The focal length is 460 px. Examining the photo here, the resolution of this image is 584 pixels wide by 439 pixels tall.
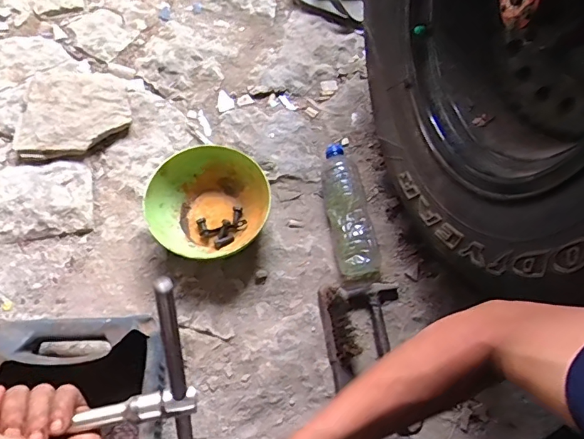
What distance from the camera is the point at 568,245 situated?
388 millimetres

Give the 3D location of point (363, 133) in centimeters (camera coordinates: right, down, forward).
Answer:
(13.2, -15.8, 85.1)

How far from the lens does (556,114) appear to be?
1.805 ft

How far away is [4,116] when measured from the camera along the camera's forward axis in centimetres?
83.6

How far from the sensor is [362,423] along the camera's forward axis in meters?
0.400

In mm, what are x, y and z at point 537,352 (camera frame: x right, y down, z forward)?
(175, 95, 331)

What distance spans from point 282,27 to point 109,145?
1.390 feet

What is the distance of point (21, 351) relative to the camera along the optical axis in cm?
61.3

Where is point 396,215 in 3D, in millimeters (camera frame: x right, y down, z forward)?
(174, -7, 774)

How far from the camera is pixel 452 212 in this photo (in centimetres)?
57.5

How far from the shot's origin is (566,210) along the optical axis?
0.389 metres

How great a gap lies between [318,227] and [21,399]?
0.513 m

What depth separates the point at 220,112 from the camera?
0.873 m

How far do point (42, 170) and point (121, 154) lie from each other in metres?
0.127

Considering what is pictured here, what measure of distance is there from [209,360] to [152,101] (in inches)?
19.29

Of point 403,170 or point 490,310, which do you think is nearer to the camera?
point 490,310

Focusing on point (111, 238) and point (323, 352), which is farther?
point (111, 238)

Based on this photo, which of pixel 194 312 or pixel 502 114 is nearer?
pixel 502 114

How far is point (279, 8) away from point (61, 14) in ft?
1.449

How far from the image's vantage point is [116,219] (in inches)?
30.35

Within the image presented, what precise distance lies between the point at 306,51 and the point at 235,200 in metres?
0.352

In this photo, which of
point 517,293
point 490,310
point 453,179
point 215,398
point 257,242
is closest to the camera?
point 490,310

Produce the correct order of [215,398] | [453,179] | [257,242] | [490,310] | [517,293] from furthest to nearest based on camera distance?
[257,242] > [215,398] > [453,179] > [517,293] > [490,310]
